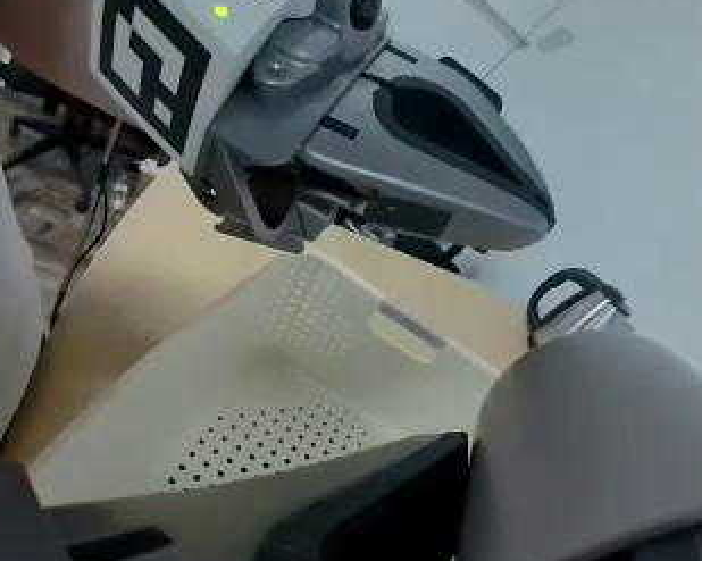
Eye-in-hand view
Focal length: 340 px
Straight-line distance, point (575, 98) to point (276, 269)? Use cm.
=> 121 centimetres
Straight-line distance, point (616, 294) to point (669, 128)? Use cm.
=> 57 centimetres
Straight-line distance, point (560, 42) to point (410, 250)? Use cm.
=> 111 centimetres
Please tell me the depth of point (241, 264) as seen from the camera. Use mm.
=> 416 millimetres
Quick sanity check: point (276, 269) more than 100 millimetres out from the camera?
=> yes
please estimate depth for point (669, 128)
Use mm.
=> 594 millimetres
